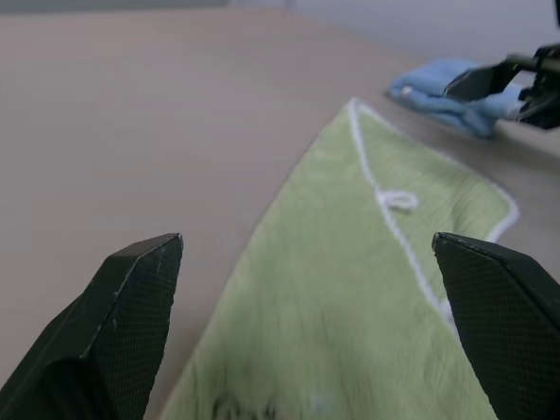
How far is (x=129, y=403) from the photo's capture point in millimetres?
66

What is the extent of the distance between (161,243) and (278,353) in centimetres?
12.3

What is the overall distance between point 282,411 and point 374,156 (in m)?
0.283

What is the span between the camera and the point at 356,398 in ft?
0.584

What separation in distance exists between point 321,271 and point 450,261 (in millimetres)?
152

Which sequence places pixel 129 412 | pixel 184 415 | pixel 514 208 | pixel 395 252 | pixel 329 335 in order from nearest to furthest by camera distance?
pixel 129 412 < pixel 184 415 < pixel 329 335 < pixel 395 252 < pixel 514 208

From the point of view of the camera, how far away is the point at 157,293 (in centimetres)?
8.3

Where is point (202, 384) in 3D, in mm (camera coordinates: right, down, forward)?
(-36, 81, 169)

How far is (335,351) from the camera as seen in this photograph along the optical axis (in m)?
0.197

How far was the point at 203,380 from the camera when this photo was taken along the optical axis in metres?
0.170

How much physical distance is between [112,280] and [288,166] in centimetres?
28.3

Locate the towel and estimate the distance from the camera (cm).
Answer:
(349, 329), 21.0 cm

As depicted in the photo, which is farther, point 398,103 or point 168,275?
point 398,103

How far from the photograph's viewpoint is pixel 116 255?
0.253ft

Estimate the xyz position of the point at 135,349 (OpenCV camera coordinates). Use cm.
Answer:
(-2.7, 2.7, 6.9)

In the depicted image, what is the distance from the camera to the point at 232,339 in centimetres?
19.2

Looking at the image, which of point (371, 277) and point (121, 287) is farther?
point (371, 277)

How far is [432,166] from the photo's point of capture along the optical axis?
39.2 centimetres
